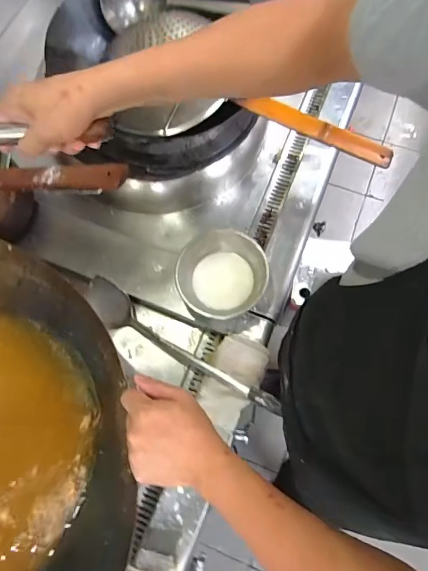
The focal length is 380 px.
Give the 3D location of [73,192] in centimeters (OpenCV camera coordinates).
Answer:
(-20.0, -13.4, 54.2)

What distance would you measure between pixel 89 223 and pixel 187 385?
0.398 m

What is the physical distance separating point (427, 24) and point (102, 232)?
2.190 ft

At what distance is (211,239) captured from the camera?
2.366 ft

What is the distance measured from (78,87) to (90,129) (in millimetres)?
51

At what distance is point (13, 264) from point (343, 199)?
1.378m

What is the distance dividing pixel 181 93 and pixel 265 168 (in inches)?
20.65

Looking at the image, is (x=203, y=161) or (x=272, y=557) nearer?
(x=272, y=557)

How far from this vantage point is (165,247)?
0.835 metres

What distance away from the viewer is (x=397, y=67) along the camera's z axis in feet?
1.004

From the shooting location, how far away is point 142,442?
415 mm

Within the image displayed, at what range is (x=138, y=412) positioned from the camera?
0.425 metres

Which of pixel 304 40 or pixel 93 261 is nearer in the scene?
pixel 304 40

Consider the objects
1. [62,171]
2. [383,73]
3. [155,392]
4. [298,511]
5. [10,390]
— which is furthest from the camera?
[10,390]

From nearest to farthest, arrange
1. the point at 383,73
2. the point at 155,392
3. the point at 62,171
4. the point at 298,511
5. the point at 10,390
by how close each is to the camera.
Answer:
the point at 383,73, the point at 298,511, the point at 155,392, the point at 62,171, the point at 10,390

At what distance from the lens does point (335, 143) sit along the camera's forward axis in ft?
2.291

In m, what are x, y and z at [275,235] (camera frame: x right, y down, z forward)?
(0.126, -0.106, 0.786)

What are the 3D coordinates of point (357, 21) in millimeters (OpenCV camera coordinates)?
(119, -220, 307)

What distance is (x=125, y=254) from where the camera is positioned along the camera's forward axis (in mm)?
789

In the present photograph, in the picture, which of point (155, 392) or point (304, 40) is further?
point (155, 392)

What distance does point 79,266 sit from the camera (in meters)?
0.774

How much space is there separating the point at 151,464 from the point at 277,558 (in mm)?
153

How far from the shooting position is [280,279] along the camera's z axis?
2.427 feet
